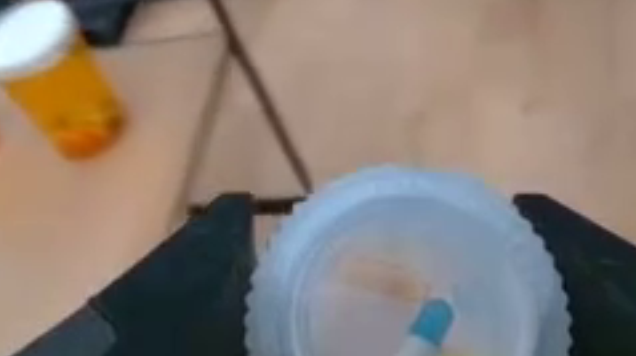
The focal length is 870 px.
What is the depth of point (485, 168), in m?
0.52
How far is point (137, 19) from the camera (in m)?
0.74
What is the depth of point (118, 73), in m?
0.45
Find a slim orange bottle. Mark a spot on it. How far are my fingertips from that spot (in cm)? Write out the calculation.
Where the fingertips would meet: pixel (401, 235), depth ≈ 11.0 cm
Slim orange bottle: pixel (33, 54), depth ≈ 36.7 cm
Ahead = object depth − fingertip depth = 36.7 − 11.0 = 25.7 cm
Right of the fingertips ≈ -13.3 cm
Down from the fingertips ≈ -3.2 cm
Distance = √(ahead² + right² + down²) = √(25.7² + (-13.3)² + (-3.2)²) = 29.1 cm
